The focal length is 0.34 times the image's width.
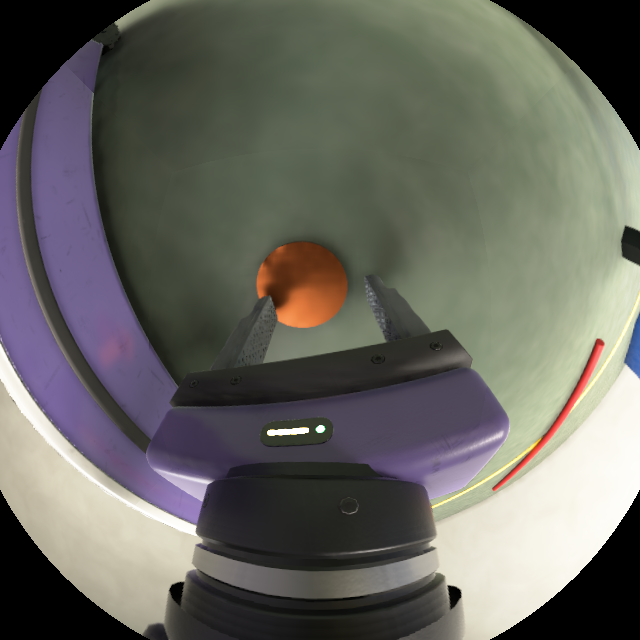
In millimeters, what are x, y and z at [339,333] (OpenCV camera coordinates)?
(20, 14, 219)

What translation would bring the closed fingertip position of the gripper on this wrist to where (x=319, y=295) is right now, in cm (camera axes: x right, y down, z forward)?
(0.0, -0.3, 0.6)

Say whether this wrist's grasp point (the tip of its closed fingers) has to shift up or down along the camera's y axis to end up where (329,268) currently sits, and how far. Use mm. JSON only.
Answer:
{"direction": "up", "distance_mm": 24}

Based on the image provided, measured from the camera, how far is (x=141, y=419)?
0.448 feet

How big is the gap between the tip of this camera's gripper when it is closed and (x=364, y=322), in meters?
0.057

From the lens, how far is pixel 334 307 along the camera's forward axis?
0.197 m

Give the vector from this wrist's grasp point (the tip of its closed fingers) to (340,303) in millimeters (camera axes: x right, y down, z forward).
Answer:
(19, 4, 10)

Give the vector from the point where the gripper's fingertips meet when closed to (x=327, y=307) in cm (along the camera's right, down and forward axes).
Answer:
(0.7, 0.7, 1.2)

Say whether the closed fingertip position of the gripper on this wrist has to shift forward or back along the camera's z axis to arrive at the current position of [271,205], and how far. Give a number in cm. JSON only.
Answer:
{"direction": "back", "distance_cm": 2.4}

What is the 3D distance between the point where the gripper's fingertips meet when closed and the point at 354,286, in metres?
0.036

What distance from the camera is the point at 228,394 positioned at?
6.7 cm

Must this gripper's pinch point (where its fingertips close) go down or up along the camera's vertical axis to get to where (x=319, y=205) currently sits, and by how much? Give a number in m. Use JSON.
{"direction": "up", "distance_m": 0.075}

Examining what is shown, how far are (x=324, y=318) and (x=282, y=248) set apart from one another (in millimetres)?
74

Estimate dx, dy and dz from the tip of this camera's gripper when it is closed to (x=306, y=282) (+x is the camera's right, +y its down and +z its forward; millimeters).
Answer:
(-11, -13, 1)

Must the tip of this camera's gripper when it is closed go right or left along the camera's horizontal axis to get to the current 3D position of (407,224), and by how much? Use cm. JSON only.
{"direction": "right", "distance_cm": 7.6}

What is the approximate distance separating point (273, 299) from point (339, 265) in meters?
0.066

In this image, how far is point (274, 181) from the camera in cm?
15.1

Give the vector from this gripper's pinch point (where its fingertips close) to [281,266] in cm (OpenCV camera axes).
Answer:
(-3.2, -2.6, -0.6)

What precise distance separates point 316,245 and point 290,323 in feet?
0.251

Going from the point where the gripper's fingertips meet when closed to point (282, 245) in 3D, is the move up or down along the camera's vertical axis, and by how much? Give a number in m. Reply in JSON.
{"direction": "up", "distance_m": 0.044}
